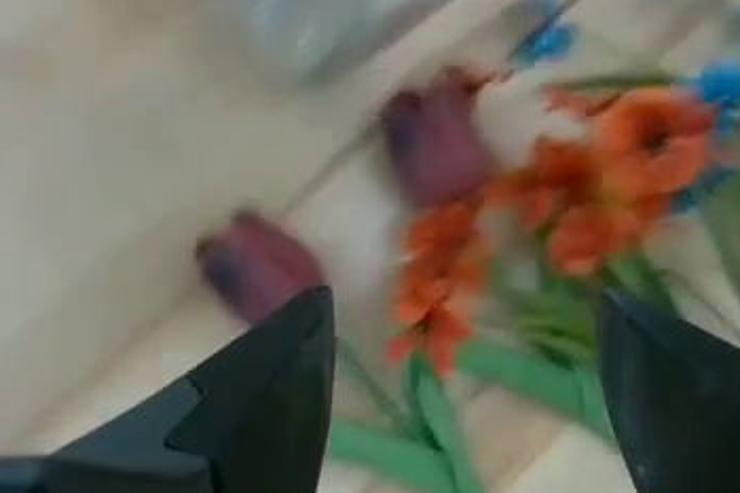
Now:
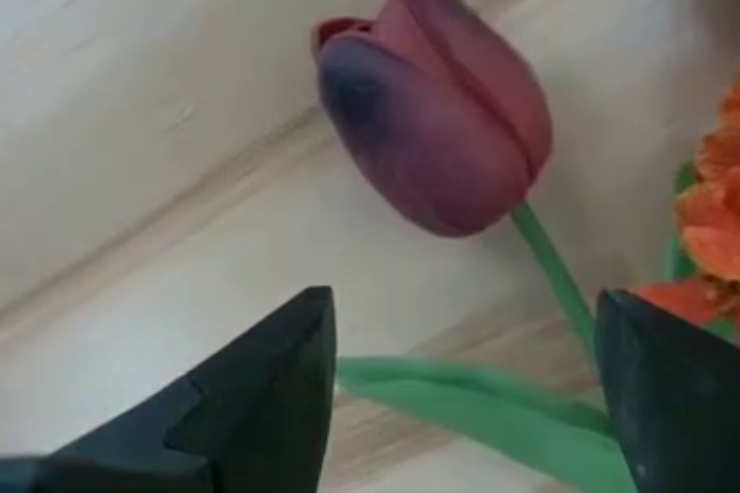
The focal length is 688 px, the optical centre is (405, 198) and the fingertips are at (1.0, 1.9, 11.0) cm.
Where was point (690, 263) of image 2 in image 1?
[398, 323]
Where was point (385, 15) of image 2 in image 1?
[231, 234]
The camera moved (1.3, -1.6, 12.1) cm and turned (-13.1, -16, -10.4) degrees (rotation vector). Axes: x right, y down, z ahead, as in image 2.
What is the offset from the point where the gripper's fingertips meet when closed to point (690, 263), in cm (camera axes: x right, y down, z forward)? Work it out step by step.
Match in image 1: (398, 323)
Lens distortion: small
With the camera's turn undone = (398, 323) rotated by (13.1, 16, 10.4) degrees = (584, 180)
Parallax in x = 584 − 690 = -106 px
Pixels from centre = 584 − 405 = 179 px
Depth = (focal length × move right − pixels from centre × move ahead) / parallax = (688 × 1.3 − 179 × 12.1) / (-106) = (894.4 − 2165.9) / (-106) = -1271.5 / (-106) = 12.0 cm
Right of the camera = (x − centre x) × depth / focal length = (690 − 405) × 12.0 / 688 = 5.0 cm
Down from the camera = (y − centre y) × depth / focal length = (263 − 198) × 12.0 / 688 = 1.1 cm
From the fingertips = (right, down, depth) − fingertips = (5.0, 1.1, 12.0) − (1.0, 1.9, 11.0) = (4.0, -0.8, 1.0) cm
Between the fingers? maybe
